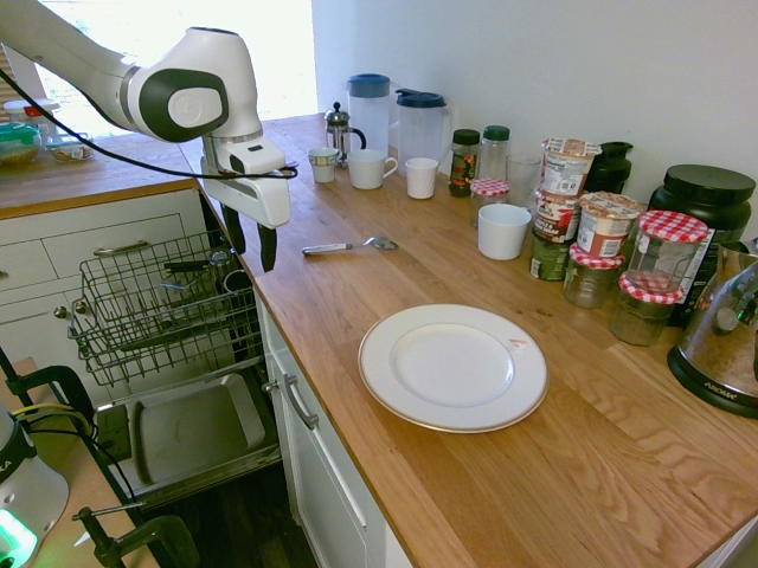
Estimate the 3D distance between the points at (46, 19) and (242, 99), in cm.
21.9
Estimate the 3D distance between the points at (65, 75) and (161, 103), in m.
0.134
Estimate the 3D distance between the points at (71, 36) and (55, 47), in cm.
2.5
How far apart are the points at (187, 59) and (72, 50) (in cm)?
13.2
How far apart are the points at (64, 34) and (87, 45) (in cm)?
2.7
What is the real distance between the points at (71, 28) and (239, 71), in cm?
19.0
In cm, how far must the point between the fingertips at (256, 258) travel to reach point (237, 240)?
4.7
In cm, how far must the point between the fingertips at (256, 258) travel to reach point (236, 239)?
4.9
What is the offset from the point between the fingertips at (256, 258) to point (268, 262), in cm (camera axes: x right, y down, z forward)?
3.1, 0.8, -4.2
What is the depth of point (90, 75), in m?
0.566
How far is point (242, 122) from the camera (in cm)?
62.6
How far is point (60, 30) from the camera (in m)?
0.522
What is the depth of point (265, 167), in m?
0.625
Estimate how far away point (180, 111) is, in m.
0.542
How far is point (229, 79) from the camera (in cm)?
58.9
